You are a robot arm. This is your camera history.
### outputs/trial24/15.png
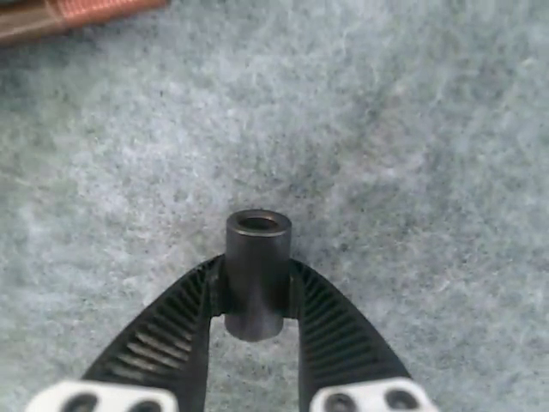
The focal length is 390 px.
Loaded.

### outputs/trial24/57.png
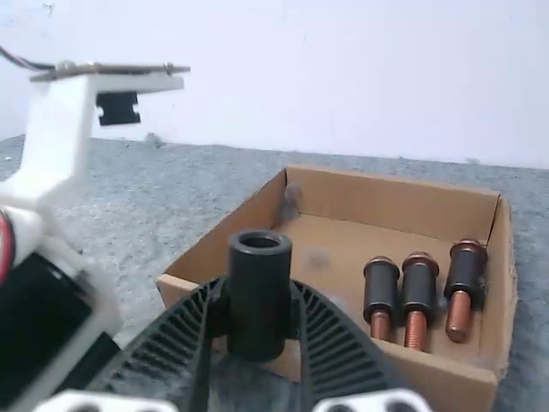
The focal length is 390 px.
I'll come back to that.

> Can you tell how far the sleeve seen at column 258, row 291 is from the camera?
10.8 cm
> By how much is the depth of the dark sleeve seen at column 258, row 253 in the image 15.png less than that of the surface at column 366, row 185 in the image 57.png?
16.8 cm
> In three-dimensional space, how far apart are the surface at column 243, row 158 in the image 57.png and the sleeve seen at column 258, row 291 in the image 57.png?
34.4 cm
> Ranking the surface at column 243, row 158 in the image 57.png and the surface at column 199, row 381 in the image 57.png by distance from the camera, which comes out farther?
the surface at column 243, row 158 in the image 57.png
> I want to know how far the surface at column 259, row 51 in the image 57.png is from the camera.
40.5 cm
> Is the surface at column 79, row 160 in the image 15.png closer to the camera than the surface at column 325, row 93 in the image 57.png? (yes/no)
yes
